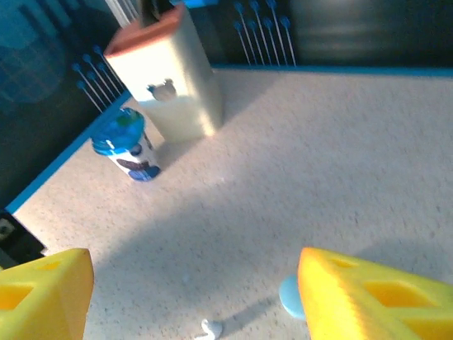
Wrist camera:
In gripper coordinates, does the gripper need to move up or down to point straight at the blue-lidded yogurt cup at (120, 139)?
down

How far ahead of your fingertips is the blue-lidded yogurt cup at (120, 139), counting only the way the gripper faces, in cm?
40

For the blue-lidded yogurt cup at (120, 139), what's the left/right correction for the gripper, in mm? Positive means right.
-115

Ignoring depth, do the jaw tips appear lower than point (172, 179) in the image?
yes

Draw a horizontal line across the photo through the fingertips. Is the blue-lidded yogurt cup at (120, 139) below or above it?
above

